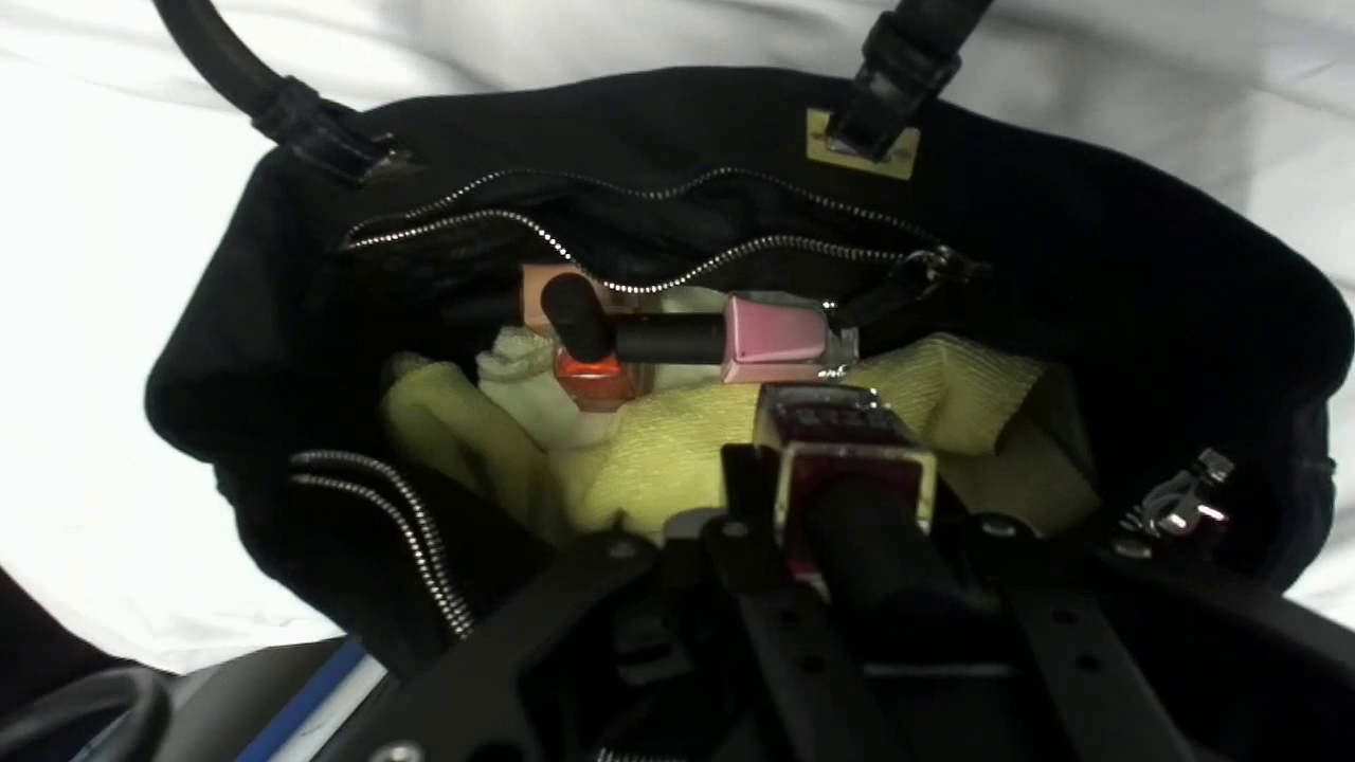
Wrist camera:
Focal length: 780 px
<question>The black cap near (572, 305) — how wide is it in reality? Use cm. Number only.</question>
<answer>1.6</answer>
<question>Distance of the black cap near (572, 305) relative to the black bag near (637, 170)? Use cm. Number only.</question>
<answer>4.8</answer>
